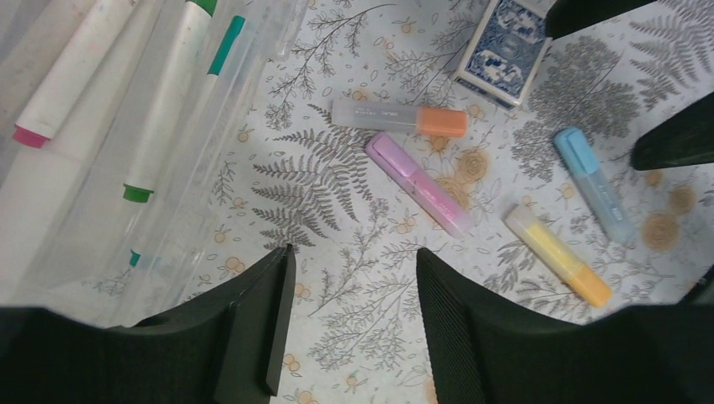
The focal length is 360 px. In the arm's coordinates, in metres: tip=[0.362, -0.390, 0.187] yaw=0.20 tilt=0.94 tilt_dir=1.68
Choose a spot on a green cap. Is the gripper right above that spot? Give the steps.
Green cap: at (137, 195)
Where the gripper would land: (330, 239)
Offset right in the image ~ -0.093 m
Offset up in the image ~ 0.023 m
Image right, in the arm's axes = (cos(yaw), sin(yaw)) = (cos(0.20), sin(0.20)) = (0.980, 0.199)
Image up, in the arm's axes = (-sin(yaw), cos(yaw)) = (-0.199, 0.980)
Move = offset right * image right + offset up * image up = -0.093 * (0.980, 0.199) + 0.023 * (-0.199, 0.980) = (-0.096, 0.004) m
New position = tip + move = (0.362, -0.390) + (-0.096, 0.004) = (0.266, -0.386) m
Length of the move = sqrt((-0.096)**2 + 0.004**2) = 0.096 m
Lined up (within 0.02 m)? 0.096 >= 0.02, so no
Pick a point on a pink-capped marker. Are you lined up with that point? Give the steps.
Pink-capped marker: at (385, 151)
Where the gripper would land: (330, 239)
Offset right in the image ~ 0.044 m
Offset up in the image ~ 0.074 m
Image right, in the arm's axes = (cos(yaw), sin(yaw)) = (cos(0.20), sin(0.20)) = (0.980, 0.199)
Image up, in the arm's axes = (-sin(yaw), cos(yaw)) = (-0.199, 0.980)
Move = offset right * image right + offset up * image up = 0.044 * (0.980, 0.199) + 0.074 * (-0.199, 0.980) = (0.028, 0.081) m
New position = tip + move = (0.362, -0.390) + (0.028, 0.081) = (0.390, -0.309) m
Length of the move = sqrt(0.028**2 + 0.081**2) = 0.086 m
Lined up (within 0.02 m)? 0.086 >= 0.02, so no
